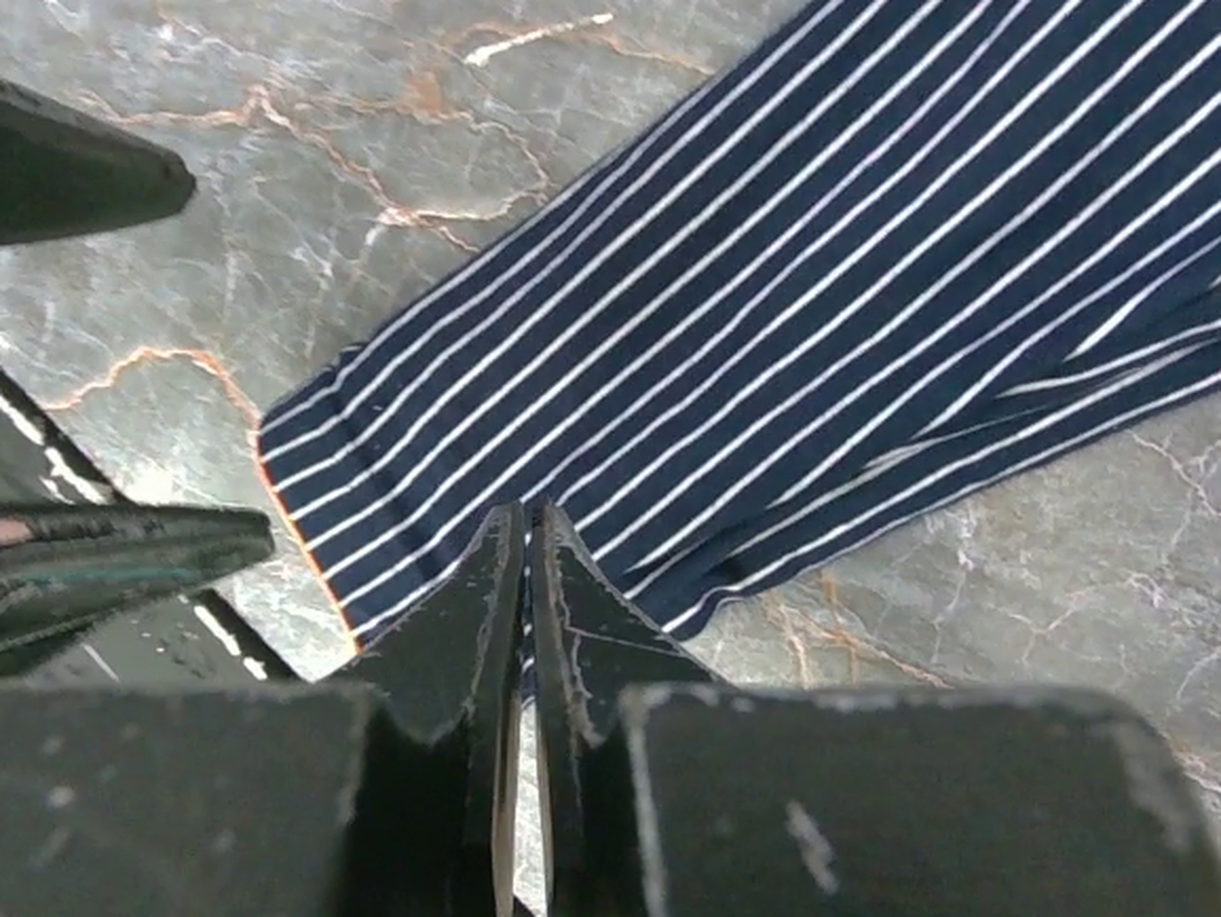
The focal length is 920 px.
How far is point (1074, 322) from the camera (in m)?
0.154
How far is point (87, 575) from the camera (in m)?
0.122
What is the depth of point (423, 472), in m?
0.199
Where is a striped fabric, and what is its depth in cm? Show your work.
Location: (1042, 191)
Edges: (779, 35), (984, 487)
Size in pixels = √((984 − 779)² + (487 − 35)²) = 496 px
True size ≈ 9.1 cm
Depth = focal length × true size ÷ size in pixels = 920 × 9.1 ÷ 496 = 16.9 cm
